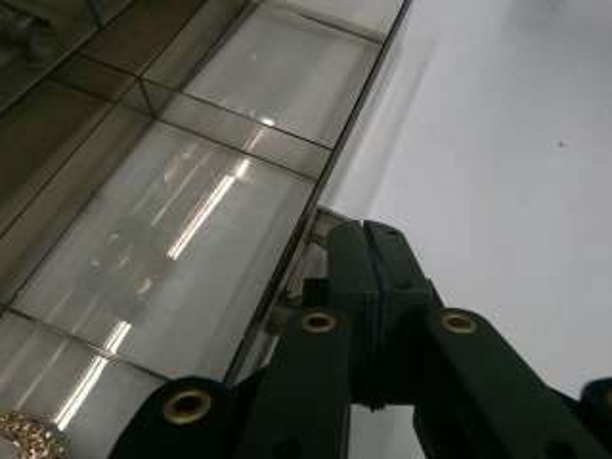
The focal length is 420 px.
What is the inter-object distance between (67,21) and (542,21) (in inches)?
7.39

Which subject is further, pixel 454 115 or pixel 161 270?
pixel 454 115

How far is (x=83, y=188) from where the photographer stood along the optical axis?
0.133 meters

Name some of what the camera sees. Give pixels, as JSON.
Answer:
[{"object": "gold chain", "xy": [10, 433]}]

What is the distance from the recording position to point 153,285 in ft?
0.395

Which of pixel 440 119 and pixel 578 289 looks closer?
pixel 578 289

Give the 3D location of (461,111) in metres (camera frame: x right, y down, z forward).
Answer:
(0.059, -0.045, 0.155)

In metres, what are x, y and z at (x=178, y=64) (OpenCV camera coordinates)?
(-0.048, -0.063, 0.160)

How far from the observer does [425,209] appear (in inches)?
5.31

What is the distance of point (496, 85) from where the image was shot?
0.532ft

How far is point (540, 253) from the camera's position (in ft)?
0.422

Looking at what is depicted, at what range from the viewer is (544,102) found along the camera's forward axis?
159 mm

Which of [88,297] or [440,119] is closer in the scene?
[88,297]

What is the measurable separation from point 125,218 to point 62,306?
3.0 cm

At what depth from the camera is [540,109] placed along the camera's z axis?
0.515 ft

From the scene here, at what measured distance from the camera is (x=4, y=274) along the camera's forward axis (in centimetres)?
12.0

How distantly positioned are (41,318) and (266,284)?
61 mm
